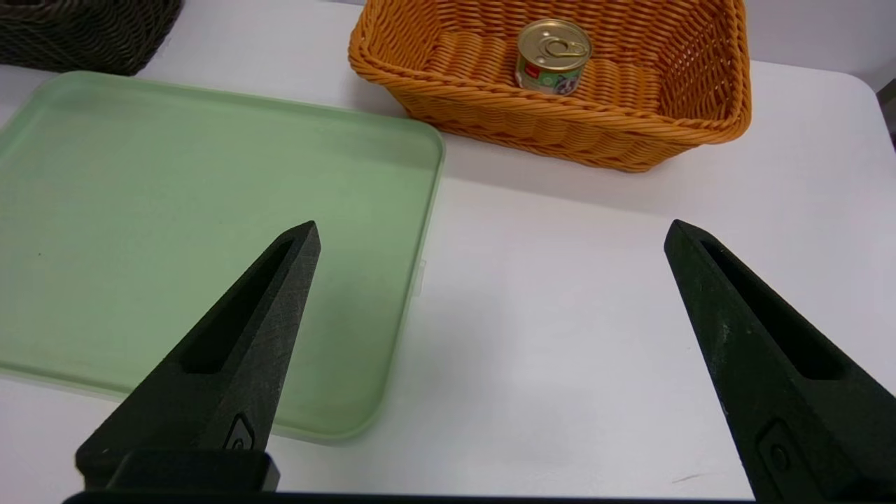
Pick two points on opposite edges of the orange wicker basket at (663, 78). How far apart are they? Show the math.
Physical span ≈ 26.7 cm
Edges: (383, 85), (749, 85)
Span in pixels = 749 - 383 = 366 px
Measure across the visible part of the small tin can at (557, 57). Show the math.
Physical span ≈ 5.9 cm
Edges: (518, 49), (585, 63)
Span in pixels = √((585 - 518)² + (63 - 49)²) = 68 px
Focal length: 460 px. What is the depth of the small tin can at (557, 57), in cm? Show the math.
Distance = focal length · physical span / span in pixels = 460 · 5.9 / 68 = 39.9 cm
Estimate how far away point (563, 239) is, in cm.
36.4
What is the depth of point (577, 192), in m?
0.386
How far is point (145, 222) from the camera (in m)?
0.361
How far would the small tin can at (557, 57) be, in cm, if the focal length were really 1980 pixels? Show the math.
Distance = focal length · physical span / span in pixels = 1980 · 5.9 / 68 = 171.8 cm
